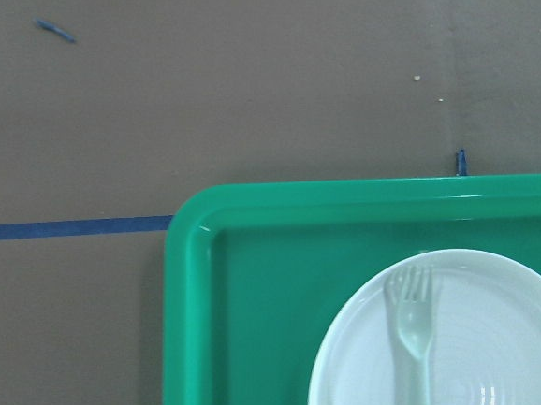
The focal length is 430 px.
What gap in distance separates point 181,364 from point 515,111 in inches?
11.17

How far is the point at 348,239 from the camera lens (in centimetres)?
29.2

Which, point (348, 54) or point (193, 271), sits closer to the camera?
point (193, 271)

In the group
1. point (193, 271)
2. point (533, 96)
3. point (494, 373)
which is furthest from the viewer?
point (533, 96)

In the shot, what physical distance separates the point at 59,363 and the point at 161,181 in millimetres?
131

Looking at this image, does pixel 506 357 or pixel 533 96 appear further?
pixel 533 96

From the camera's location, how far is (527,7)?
0.325 meters

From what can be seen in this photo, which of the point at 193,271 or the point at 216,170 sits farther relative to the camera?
the point at 216,170

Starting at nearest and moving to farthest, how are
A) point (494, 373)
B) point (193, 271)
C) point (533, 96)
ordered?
1. point (193, 271)
2. point (494, 373)
3. point (533, 96)

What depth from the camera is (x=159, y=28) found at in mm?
300

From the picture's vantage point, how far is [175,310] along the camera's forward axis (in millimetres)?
247

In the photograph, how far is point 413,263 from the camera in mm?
277

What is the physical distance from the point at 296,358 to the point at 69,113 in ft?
0.723

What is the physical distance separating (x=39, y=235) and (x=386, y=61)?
10.39 inches

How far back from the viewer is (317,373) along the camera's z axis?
26.2cm

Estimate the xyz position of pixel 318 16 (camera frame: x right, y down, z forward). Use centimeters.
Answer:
(3.4, -13.3, 31.1)

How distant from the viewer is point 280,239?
28.8cm

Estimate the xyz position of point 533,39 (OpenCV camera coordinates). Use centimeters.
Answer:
(19.3, -12.0, 32.3)

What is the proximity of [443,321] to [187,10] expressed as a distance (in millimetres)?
273

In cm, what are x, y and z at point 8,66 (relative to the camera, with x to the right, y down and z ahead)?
(-17.7, -9.2, 28.9)

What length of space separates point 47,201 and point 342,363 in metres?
0.217

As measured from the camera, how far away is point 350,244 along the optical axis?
0.292 m

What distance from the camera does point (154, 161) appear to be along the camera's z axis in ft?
0.950
